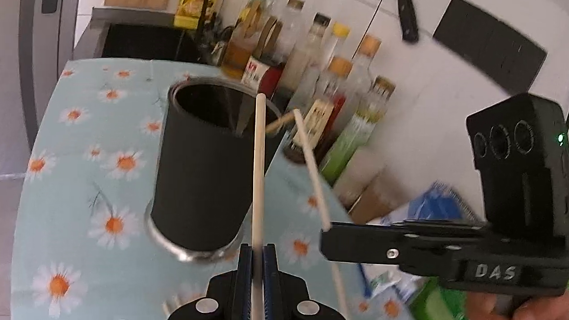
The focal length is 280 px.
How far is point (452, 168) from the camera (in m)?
0.338
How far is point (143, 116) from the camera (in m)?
0.452
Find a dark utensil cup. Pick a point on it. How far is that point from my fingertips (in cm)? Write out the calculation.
Where the fingertips would meet: pixel (259, 256), depth: about 13.1 cm
Dark utensil cup: pixel (203, 182), depth: about 22.3 cm
Ahead = object depth - fingertip depth = 22.3 - 13.1 = 9.2 cm
Right of the fingertips: about -4.5 cm
Down from the fingertips: about -3.6 cm
Distance = sqrt(ahead^2 + right^2 + down^2) = sqrt(9.2^2 + (-4.5)^2 + (-3.6)^2) = 10.9 cm
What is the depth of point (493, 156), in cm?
13.7
